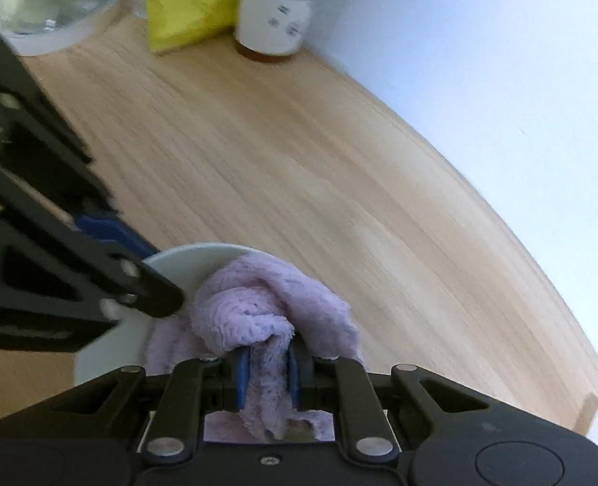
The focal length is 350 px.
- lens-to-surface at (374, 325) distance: 0.215 meters.
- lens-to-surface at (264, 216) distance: 0.229 meters.
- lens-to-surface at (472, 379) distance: 0.216 meters.
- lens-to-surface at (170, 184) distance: 0.221 meters.
